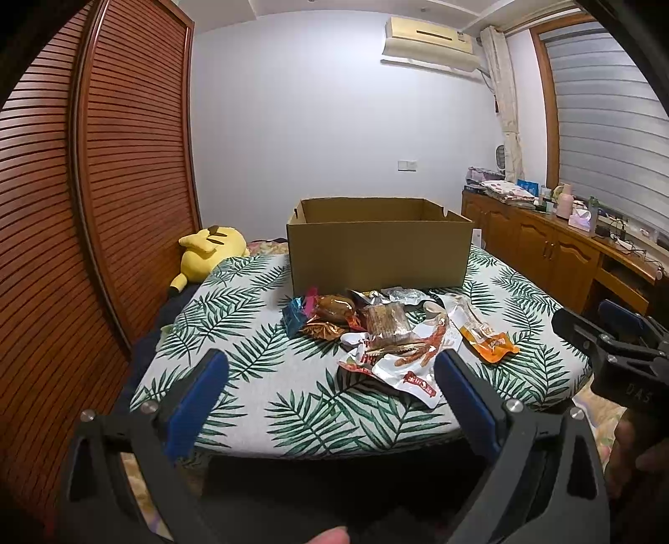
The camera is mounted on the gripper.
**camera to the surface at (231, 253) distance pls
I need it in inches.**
Roughly 43.8 in.

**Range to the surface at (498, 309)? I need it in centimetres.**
Roughly 36.1 cm.

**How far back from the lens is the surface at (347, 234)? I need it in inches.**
Roughly 14.9 in.

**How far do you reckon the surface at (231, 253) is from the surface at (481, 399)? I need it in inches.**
Roughly 46.2 in.

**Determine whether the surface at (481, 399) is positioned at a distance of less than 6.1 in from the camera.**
Yes.

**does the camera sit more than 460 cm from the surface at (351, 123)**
No.

